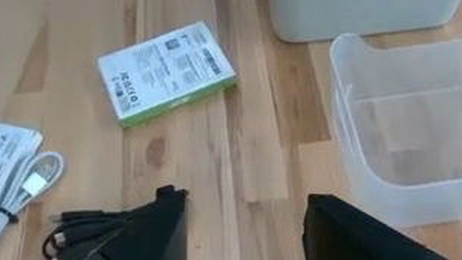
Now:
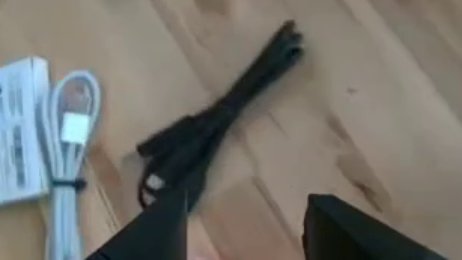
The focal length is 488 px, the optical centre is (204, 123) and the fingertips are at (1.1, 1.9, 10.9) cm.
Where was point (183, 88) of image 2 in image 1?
[109, 195]
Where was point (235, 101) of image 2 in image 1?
[132, 216]
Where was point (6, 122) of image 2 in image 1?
out of view
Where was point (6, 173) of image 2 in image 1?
out of view
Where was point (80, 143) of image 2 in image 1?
[31, 194]
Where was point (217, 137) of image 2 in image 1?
[112, 230]
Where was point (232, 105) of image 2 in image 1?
[126, 218]
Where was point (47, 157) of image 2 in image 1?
[6, 191]
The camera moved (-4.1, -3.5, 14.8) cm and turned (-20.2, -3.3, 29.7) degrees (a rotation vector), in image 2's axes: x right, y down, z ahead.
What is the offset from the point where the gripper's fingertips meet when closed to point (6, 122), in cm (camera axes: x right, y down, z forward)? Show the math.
In image 1: out of view, so can't triangulate
Depth by eye ~ 29.2 cm
Right of the camera = (x - centre x) * depth / focal length = (6 - 204) * 29.2 / 488 = -11.8 cm
Down from the camera = (y - centre y) * depth / focal length = (122 - 123) * 29.2 / 488 = -0.1 cm
From the fingertips = (right, down, depth) - fingertips = (-11.8, -0.1, 29.2) - (1.1, 1.9, 10.9) = (-12.9, -2.0, 18.3) cm
Would the fingertips close on that exact spot? no
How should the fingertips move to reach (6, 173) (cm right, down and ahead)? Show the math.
In image 1: out of view, so can't triangulate
Depth by eye ~ 28.7 cm
Right of the camera = (x - centre x) * depth / focal length = (6 - 204) * 28.7 / 488 = -11.6 cm
Down from the camera = (y - centre y) * depth / focal length = (173 - 123) * 28.7 / 488 = 2.9 cm
From the fingertips = (right, down, depth) - fingertips = (-11.6, 2.9, 28.7) - (1.1, 1.9, 10.9) = (-12.7, 1.0, 17.8) cm
Would the fingertips close on that exact spot? no
